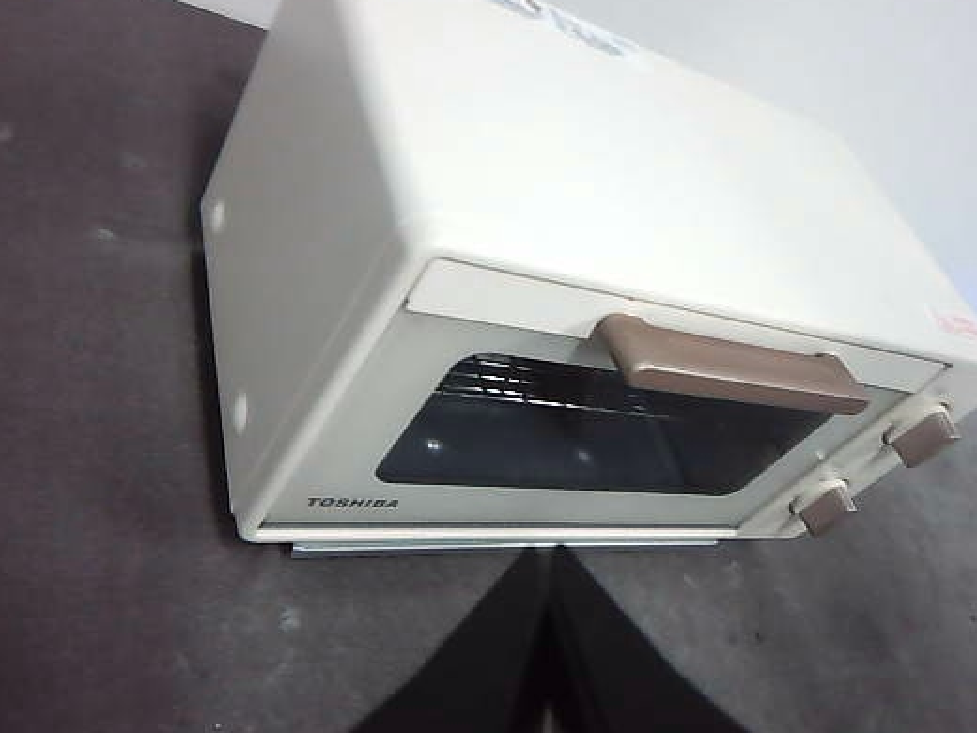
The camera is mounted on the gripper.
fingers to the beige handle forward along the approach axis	18.9 cm
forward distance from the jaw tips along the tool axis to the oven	16.1 cm
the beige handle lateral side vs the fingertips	Right
